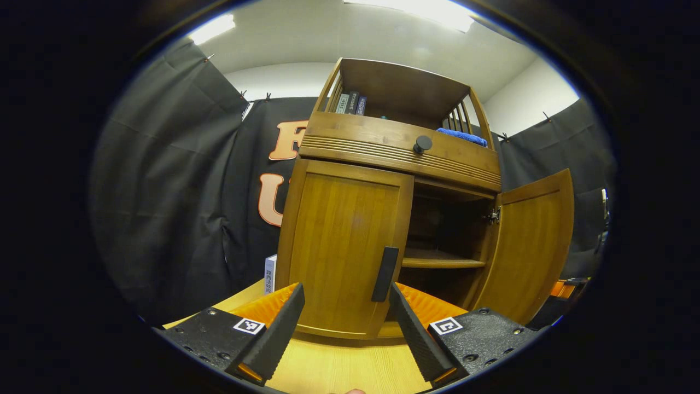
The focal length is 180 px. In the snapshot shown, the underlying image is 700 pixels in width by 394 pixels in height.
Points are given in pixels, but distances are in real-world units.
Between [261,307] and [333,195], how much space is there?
1.007ft

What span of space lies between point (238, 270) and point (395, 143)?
3.764 feet

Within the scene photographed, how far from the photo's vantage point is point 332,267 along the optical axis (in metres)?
0.367

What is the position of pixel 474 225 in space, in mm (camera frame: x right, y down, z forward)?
(434, 104, 485)

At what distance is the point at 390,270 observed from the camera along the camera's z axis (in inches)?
13.26

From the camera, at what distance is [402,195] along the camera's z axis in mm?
383

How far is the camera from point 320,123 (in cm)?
40.9

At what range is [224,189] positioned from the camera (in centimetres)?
88.4

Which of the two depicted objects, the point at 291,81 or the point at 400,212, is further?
the point at 291,81

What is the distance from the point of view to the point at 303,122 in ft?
3.229

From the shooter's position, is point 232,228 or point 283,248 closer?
point 283,248

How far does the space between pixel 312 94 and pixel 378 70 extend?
0.860m

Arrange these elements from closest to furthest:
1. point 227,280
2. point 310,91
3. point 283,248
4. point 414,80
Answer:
1. point 283,248
2. point 414,80
3. point 227,280
4. point 310,91

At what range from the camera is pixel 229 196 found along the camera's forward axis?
0.890 m

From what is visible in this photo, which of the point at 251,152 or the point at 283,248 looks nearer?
the point at 283,248

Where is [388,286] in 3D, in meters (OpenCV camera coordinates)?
(0.087, 0.219, 0.335)

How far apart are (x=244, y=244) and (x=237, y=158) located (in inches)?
24.05

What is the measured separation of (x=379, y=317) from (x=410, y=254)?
0.233m

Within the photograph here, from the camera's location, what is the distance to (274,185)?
947 millimetres

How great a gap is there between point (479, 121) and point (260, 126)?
4.026 ft

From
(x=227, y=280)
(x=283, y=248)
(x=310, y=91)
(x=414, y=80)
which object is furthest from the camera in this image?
(x=310, y=91)

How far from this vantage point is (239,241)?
0.883 m

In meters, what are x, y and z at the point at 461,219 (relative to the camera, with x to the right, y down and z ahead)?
(0.432, 0.090, 0.567)
